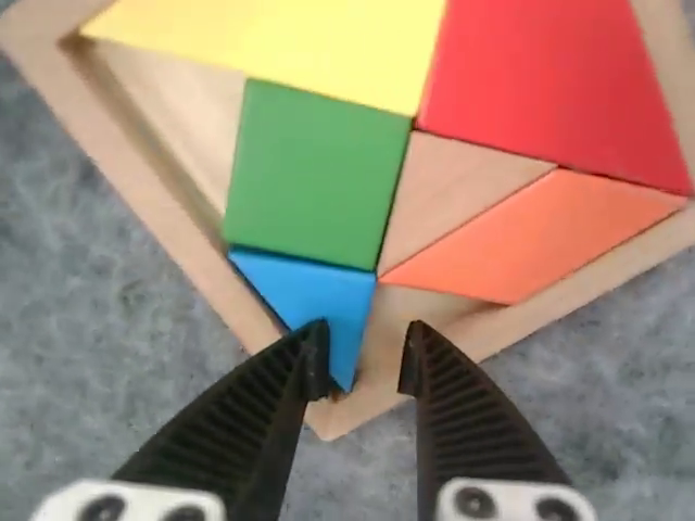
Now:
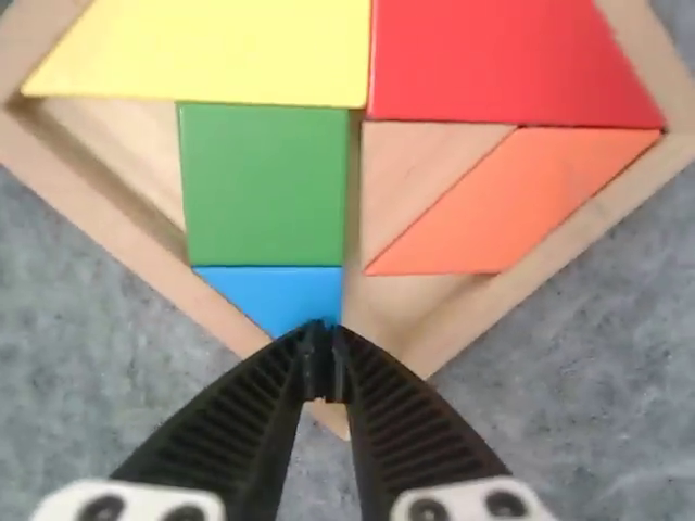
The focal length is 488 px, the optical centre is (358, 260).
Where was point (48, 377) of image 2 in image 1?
[139, 294]
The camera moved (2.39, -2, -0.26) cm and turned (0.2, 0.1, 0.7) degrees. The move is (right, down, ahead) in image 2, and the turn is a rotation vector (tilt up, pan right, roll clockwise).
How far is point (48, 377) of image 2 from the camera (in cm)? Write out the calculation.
Match in image 1: (139, 294)
Lens distortion: small
Without the rotation = (139, 294) rotated by (-0.2, -0.1, -0.7) degrees = (138, 298)
Disparity in x = 138 - 48 = 90 px
Pixels from centre = 138 - 358 = -220 px
Depth = (focal length × move right - pixels from centre × move ahead) / disparity = (488 × 2.39 - (-220) × (-0.26)) / 90 = (1166.32 - 57.2) / 90 = 1109.12 / 90 = 12.3 cm
